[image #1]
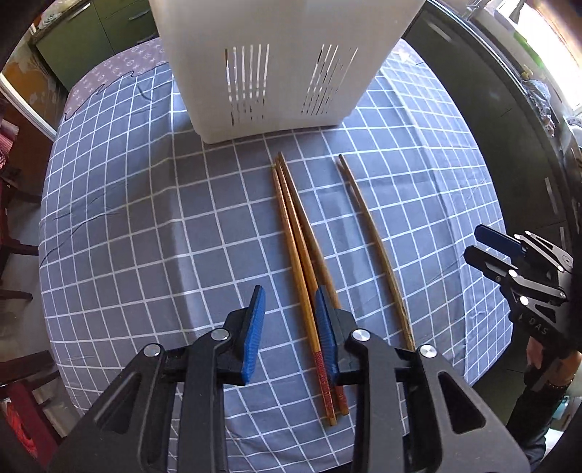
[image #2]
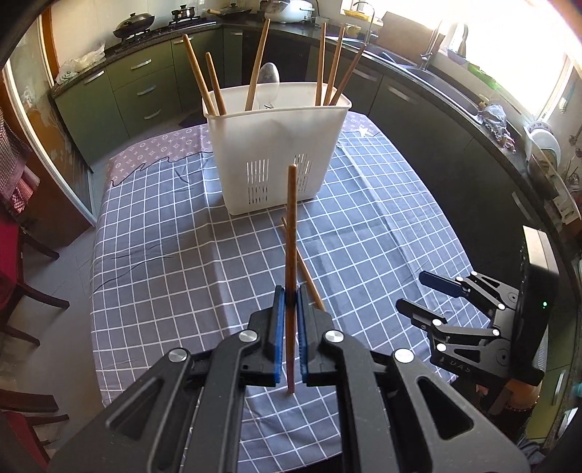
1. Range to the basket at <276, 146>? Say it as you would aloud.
Twenty-one centimetres.
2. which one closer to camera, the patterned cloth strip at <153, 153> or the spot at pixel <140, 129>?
The patterned cloth strip at <153, 153>.
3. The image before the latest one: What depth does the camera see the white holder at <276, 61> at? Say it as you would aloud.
Ten centimetres.
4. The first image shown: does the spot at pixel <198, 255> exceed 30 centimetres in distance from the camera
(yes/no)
No.
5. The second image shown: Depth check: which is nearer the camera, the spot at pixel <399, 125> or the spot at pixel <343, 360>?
The spot at pixel <343, 360>.
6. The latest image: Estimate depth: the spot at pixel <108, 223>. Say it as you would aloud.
Twenty-seven centimetres.
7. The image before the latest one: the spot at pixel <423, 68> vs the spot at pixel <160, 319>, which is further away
The spot at pixel <423, 68>.
